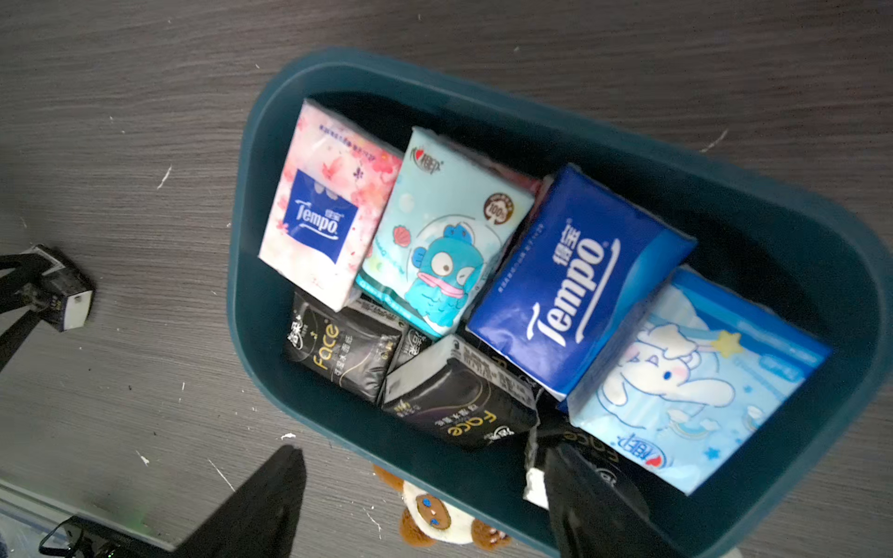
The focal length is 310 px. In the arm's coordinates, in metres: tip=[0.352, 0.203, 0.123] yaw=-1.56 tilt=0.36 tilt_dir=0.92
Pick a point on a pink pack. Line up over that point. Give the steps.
Pink pack: pixel (329, 203)
Spot straight below the gripper: (465, 381)
Offset right in the image ~ -0.061 m
Offset up in the image ~ 0.069 m
Image right, in the arm's axes = (cos(yaw), sin(yaw)) = (cos(-1.56), sin(-1.56)) = (0.011, -1.000)
Image up, in the arm's axes = (-sin(yaw), cos(yaw)) = (1.000, 0.011)
Move = offset right * image right + offset up * image up = -0.061 * (0.011, -1.000) + 0.069 * (1.000, 0.011) = (0.068, 0.062) m
Goal = tip + move = (0.352, 0.203) + (0.068, 0.062) = (0.420, 0.265) m
Length of the move = sqrt(0.068**2 + 0.062**2) = 0.092 m
Lined up before the move (within 0.02 m)? 0.092 >= 0.02, so no
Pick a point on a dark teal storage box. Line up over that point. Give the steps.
Dark teal storage box: pixel (252, 159)
Spot straight below the gripper: (465, 381)
Offset right in the image ~ -0.095 m
Offset up in the image ~ 0.086 m
Image right, in the arm's axes = (cos(yaw), sin(yaw)) = (cos(-1.56), sin(-1.56)) = (0.011, -1.000)
Image up, in the arm's axes = (-sin(yaw), cos(yaw)) = (1.000, 0.011)
Move = offset right * image right + offset up * image up = -0.095 * (0.011, -1.000) + 0.086 * (1.000, 0.011) = (0.085, 0.096) m
Goal = tip + move = (0.352, 0.203) + (0.085, 0.096) = (0.437, 0.299) m
Length of the move = sqrt(0.085**2 + 0.096**2) = 0.128 m
Lined up before the move (within 0.02 m)? 0.128 >= 0.02, so no
